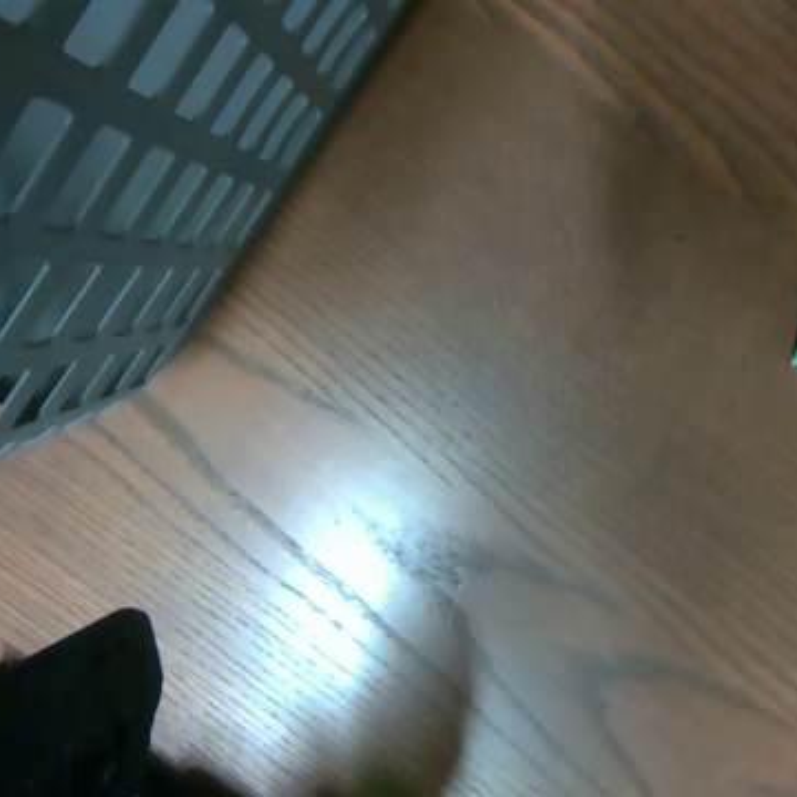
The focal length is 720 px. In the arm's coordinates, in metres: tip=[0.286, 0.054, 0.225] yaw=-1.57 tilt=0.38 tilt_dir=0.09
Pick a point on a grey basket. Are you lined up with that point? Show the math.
Grey basket: pixel (47, 147)
Spot straight below the gripper: (514, 435)
Error right in the image ≈ -0.098 m
Error up in the image ≈ 0.082 m
Image right, in the arm's axes = (cos(yaw), sin(yaw)) = (cos(-1.57), sin(-1.57)) = (0.001, -1.000)
Image up, in the arm's axes = (-sin(yaw), cos(yaw)) = (1.000, 0.001)
Move = error right · image right + error up · image up = -0.098 · (0.001, -1.000) + 0.082 · (1.000, 0.001) = (0.082, 0.098) m
Goal = tip + move = (0.286, 0.054) + (0.082, 0.098) = (0.368, 0.152) m
Distance to move = √(0.082² + 0.098²) = 0.128 m
Lined up (within 0.02 m)? 0.128 ≥ 0.02, so no
